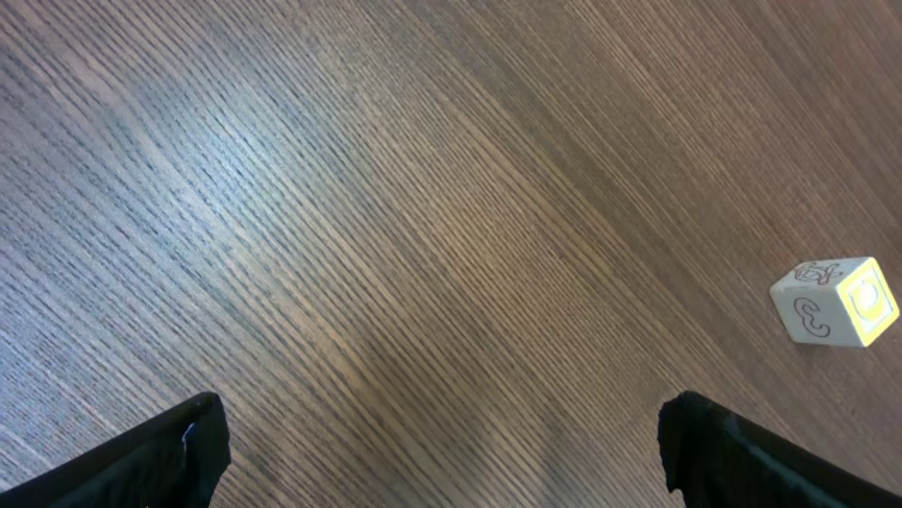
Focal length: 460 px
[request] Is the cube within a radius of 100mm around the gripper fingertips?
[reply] No
